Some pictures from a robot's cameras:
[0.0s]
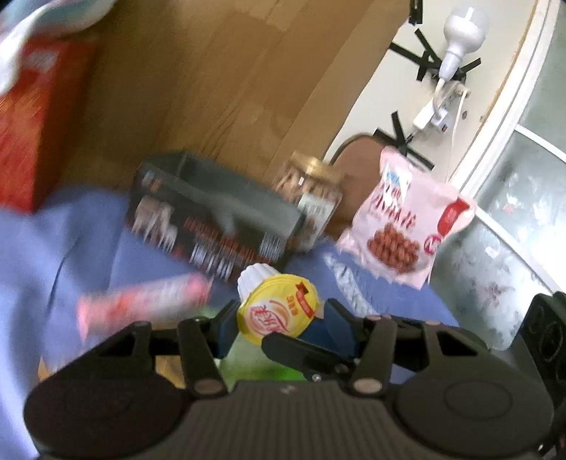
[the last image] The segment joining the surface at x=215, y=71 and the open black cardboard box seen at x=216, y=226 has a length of 22.8 centimeters.
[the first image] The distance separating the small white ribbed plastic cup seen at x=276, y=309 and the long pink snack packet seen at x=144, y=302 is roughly 12.1 centimeters.
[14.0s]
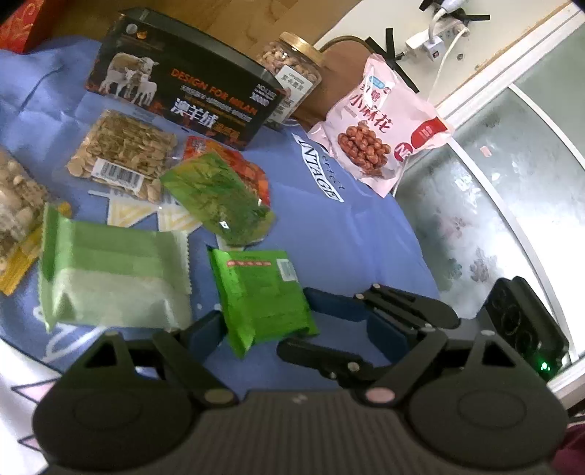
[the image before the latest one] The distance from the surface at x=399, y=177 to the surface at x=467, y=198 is 16.7 centimeters.
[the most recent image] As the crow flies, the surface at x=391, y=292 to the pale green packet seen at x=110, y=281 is 20.8 centimeters.
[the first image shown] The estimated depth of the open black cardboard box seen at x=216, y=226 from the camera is 27.9 centimeters.
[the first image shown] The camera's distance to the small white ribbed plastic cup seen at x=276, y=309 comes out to 13.9 centimeters.
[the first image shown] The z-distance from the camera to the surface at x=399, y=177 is 47.4 centimeters.
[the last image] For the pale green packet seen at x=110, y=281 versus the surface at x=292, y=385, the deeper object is the surface at x=292, y=385.
